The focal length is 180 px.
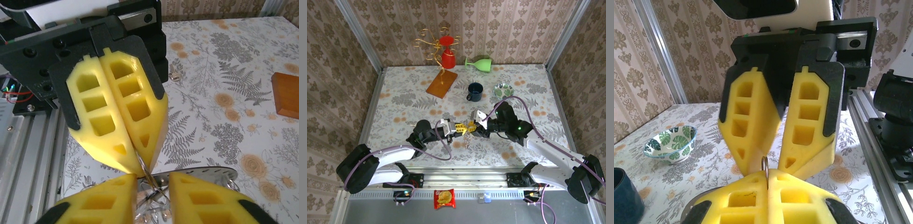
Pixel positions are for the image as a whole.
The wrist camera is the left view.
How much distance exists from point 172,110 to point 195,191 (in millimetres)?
305

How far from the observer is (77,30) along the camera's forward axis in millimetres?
100

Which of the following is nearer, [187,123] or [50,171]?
[50,171]

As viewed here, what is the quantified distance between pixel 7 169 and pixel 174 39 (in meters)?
0.492

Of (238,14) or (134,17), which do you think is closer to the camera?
(134,17)

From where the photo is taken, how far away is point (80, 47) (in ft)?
0.343

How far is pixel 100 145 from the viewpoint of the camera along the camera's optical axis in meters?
0.084

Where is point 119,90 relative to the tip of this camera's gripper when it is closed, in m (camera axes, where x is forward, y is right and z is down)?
(0.003, -0.017, -0.047)

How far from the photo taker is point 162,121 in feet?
0.299

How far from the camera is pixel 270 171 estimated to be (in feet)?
0.979

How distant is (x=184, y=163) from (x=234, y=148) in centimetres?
9.6

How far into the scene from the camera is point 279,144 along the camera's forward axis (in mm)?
329

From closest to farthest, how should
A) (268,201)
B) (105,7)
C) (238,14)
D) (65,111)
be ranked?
(65,111) → (105,7) → (268,201) → (238,14)

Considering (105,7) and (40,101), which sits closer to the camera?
(105,7)

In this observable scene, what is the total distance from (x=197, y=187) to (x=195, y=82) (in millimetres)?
378

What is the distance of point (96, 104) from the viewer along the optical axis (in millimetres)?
95

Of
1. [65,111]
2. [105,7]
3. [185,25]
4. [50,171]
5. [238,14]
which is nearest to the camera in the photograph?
[65,111]

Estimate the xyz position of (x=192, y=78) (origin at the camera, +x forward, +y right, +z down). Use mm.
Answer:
(433, 99, -79)

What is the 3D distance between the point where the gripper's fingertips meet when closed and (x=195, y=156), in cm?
23.4

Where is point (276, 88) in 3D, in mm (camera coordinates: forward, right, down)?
(404, 282, -52)

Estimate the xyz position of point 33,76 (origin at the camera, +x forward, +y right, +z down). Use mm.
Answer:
(112, -72, -22)

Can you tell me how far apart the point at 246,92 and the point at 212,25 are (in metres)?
0.302

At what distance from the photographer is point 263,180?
0.946ft

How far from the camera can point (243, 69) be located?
458 millimetres

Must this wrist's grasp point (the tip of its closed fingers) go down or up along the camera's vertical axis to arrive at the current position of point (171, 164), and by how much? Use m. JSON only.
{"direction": "down", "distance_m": 0.052}

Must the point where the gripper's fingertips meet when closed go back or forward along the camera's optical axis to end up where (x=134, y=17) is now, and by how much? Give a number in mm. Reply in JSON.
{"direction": "forward", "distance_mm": 26}

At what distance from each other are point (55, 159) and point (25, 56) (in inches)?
10.07
